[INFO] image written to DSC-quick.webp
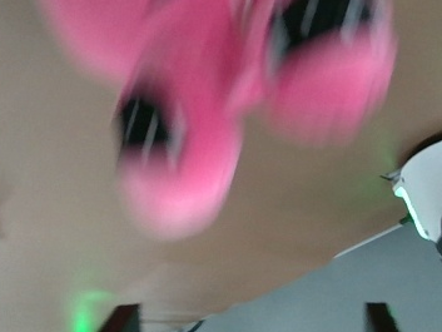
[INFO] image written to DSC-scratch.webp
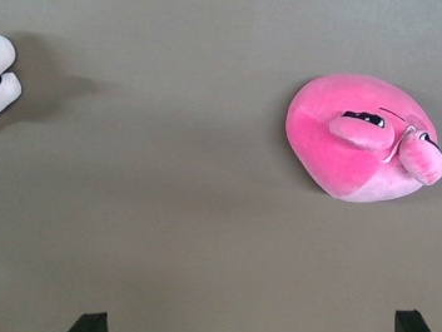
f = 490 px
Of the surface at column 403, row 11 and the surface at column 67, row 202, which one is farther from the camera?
The surface at column 67, row 202.
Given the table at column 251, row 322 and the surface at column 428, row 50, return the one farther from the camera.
The table at column 251, row 322.
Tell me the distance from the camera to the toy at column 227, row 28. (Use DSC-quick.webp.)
0.175 m.
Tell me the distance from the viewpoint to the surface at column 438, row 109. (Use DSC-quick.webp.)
0.528 m.
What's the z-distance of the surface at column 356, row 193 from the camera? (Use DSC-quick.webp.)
0.697 m.
